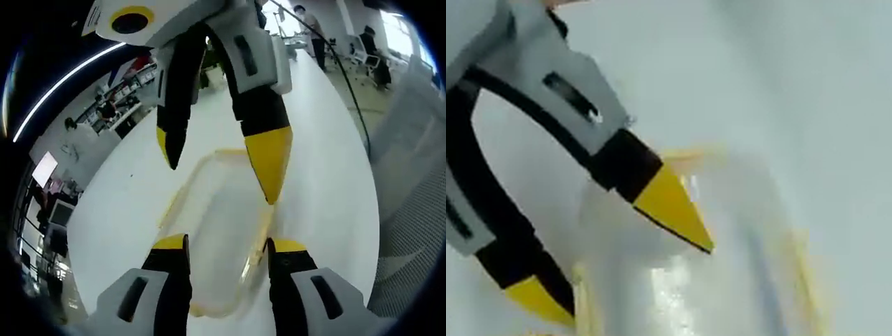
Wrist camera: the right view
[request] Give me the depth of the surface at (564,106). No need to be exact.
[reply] 0.12 m.
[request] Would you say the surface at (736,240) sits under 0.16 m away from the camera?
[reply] No.
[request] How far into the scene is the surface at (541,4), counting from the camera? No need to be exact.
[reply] 0.11 m.
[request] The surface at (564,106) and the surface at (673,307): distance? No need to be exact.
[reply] 0.16 m.
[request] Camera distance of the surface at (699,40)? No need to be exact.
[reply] 0.38 m.
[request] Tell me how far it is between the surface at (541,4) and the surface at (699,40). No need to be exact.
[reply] 0.30 m.
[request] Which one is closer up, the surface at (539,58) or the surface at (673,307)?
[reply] The surface at (539,58).
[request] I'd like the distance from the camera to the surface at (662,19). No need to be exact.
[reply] 0.41 m.
